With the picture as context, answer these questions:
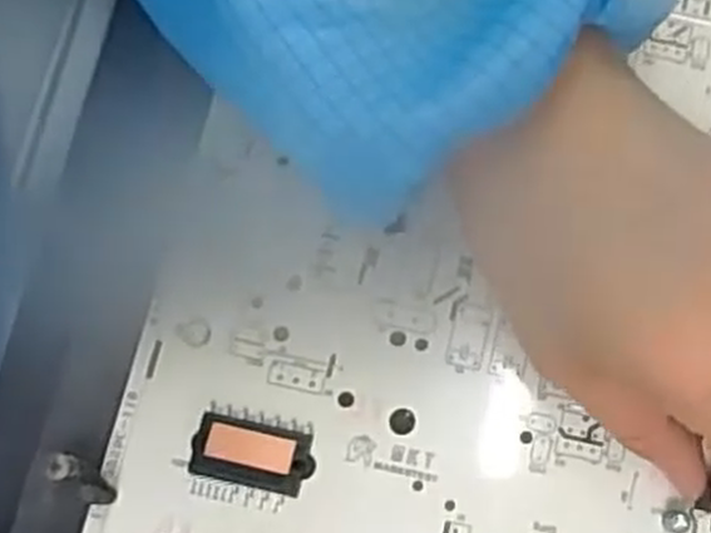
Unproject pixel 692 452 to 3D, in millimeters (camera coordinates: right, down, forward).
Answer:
(93, 51, 249)

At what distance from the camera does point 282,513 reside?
0.937 feet

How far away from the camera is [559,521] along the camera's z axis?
0.272 metres

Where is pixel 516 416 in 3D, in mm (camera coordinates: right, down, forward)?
(49, 45, 281)

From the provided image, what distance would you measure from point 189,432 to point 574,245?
140mm

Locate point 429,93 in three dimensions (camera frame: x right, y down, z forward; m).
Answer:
(0.016, -0.034, 0.194)

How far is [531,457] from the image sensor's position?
278 mm

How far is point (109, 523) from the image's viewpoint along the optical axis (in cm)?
29.4

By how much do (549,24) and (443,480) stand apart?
0.144 metres

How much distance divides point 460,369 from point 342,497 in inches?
2.04

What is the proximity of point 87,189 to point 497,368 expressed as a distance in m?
0.146

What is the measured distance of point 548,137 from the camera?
22.3 centimetres

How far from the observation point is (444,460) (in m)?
0.282

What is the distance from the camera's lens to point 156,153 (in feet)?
1.089

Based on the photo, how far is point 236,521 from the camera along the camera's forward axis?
0.287 metres

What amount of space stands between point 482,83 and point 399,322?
0.115 metres

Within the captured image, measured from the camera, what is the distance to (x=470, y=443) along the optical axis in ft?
0.925

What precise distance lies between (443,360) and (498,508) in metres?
0.048
